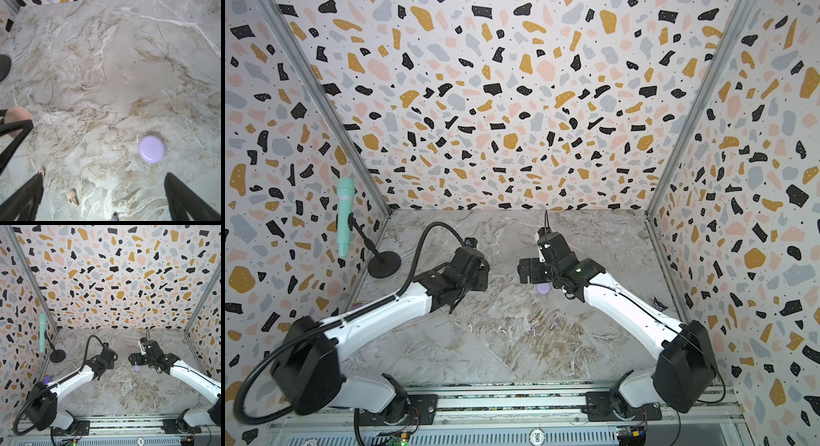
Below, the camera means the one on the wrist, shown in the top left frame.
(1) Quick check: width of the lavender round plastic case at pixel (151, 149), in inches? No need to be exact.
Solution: It's about 2 in across.
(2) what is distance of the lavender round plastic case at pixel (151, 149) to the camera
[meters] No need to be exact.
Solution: The depth is 0.24 m.
